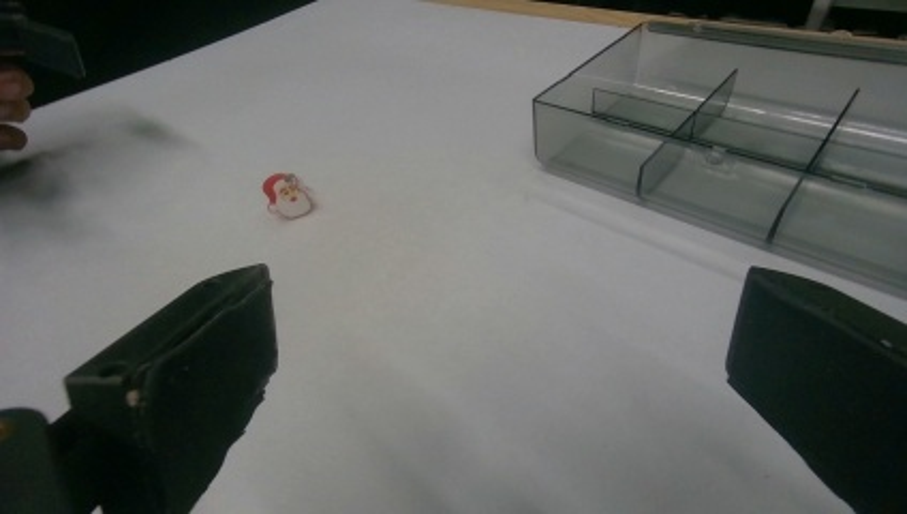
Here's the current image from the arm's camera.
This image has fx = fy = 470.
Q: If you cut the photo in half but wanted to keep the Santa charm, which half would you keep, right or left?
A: Left
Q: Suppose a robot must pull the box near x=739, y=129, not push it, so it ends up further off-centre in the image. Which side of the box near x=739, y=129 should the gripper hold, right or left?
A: Right
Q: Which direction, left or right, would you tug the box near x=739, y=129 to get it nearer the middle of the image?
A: Left
